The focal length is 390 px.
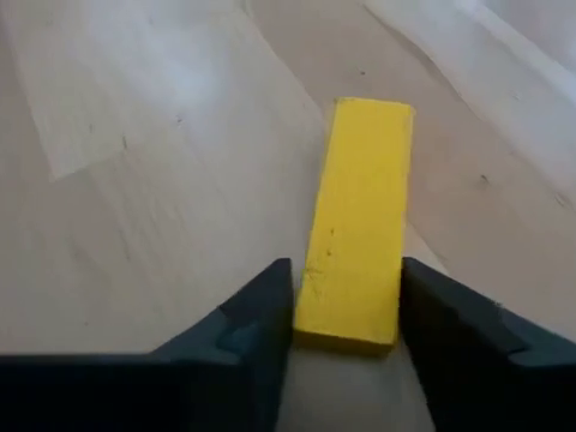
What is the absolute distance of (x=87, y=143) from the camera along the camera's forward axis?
5.55 inches

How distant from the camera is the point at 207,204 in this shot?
126 millimetres

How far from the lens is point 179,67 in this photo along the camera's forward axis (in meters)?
0.158

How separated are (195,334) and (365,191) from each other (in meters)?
0.059

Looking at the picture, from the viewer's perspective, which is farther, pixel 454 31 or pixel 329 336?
pixel 454 31

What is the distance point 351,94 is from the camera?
5.78 inches

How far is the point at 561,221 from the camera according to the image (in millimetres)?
117

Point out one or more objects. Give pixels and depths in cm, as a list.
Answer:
- long yellow bar (359, 205): 10.3 cm

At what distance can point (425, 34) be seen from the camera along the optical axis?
162 millimetres

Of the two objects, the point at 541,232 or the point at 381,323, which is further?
the point at 541,232

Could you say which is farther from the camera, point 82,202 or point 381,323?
point 82,202

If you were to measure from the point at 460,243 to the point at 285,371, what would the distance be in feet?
0.207

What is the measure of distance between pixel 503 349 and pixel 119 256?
103 mm

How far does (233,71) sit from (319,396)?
0.399ft

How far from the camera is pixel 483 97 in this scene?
14.3 cm

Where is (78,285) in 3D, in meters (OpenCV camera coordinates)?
(-0.060, 0.020, 0.114)

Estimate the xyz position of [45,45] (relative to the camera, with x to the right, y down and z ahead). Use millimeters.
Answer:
(-103, -73, 169)

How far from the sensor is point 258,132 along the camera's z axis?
0.139 m
